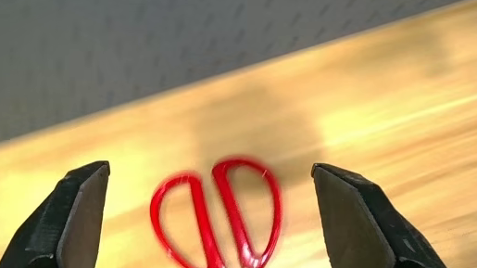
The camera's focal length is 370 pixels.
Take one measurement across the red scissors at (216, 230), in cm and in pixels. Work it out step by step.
Actual size: about 9.3 cm
Edges: (185, 267), (268, 169)
Size in the image = sqrt((268 - 185)^2 + (267 - 169)^2) = 128 px
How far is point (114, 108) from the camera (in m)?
0.312
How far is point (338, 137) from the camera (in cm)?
27.6
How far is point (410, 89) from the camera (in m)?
0.285
